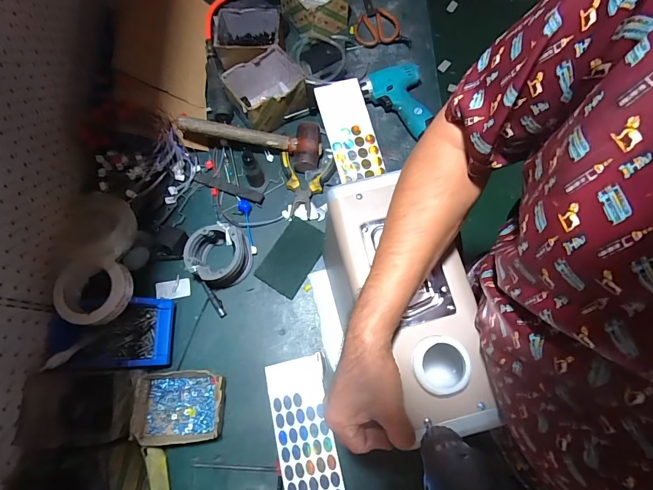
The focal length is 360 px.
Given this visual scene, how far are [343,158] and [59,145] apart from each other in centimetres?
52.3

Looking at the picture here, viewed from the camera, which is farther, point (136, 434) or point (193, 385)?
point (193, 385)

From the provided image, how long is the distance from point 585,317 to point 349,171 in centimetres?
58.5

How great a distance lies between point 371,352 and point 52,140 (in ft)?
2.17

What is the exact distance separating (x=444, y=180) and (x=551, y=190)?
12.2 cm

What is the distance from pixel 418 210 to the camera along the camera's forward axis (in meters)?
0.34

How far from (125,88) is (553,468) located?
2.655 ft

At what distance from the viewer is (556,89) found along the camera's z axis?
0.775 ft

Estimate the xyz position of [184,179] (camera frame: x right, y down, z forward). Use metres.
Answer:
(-0.296, -0.136, 0.745)

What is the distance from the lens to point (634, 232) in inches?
6.66

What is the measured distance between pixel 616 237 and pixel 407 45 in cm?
83.2

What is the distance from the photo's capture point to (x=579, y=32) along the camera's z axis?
214mm

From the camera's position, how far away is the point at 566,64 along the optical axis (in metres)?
0.22

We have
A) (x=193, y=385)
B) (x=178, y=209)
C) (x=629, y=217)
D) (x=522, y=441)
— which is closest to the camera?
(x=629, y=217)

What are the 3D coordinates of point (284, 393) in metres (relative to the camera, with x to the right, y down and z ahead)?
(-0.074, 0.262, 0.628)

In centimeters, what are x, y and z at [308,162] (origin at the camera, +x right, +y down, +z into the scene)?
(-3.7, -16.6, 71.9)

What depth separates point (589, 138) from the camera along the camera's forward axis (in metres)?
0.19

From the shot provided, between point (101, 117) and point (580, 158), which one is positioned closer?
point (580, 158)

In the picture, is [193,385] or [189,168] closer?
[193,385]

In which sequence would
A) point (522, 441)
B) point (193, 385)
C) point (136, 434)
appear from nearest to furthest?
point (522, 441), point (136, 434), point (193, 385)

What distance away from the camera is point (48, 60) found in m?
0.62

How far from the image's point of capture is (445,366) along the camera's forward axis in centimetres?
48.7

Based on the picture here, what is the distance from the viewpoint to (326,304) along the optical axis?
2.220ft
